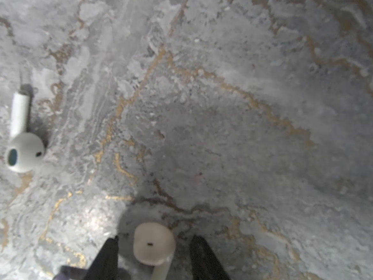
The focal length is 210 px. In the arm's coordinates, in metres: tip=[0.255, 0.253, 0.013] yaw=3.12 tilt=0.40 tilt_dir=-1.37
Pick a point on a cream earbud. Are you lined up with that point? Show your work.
Cream earbud: at (153, 242)
Spot straight below the gripper: (152, 250)
Error right in the image: about 0.000 m
Error up in the image: about 0.003 m
Image right, in the arm's axes = (cos(yaw), sin(yaw)) = (cos(3.12), sin(3.12)) = (-1.000, 0.022)
Image up, in the arm's axes = (-sin(yaw), cos(yaw)) = (-0.022, -1.000)
Move = error right * image right + error up * image up = 0.000 * (-1.000, 0.022) + 0.003 * (-0.022, -1.000) = (0.000, -0.003) m
Target = tip + move = (0.255, 0.253) + (0.000, -0.003) = (0.255, 0.250) m
Length of the move = sqrt(0.000^2 + (-0.003)^2) = 0.003 m
Lined up (within 0.02 m)? 0.003 < 0.02, so yes
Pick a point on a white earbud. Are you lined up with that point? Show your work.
White earbud: at (23, 147)
Spot straight below the gripper: (152, 250)
Error right in the image: about -0.052 m
Error up in the image: about 0.044 m
Image right, in the arm's axes = (cos(yaw), sin(yaw)) = (cos(3.12), sin(3.12)) = (-1.000, 0.022)
Image up, in the arm's axes = (-sin(yaw), cos(yaw)) = (-0.022, -1.000)
Move = error right * image right + error up * image up = -0.052 * (-1.000, 0.022) + 0.044 * (-0.022, -1.000) = (0.051, -0.045) m
Target = tip + move = (0.255, 0.253) + (0.051, -0.045) = (0.306, 0.208) m
Length of the move = sqrt(0.051^2 + (-0.045)^2) = 0.068 m
Lined up (within 0.02 m)? 0.068 >= 0.02, so no
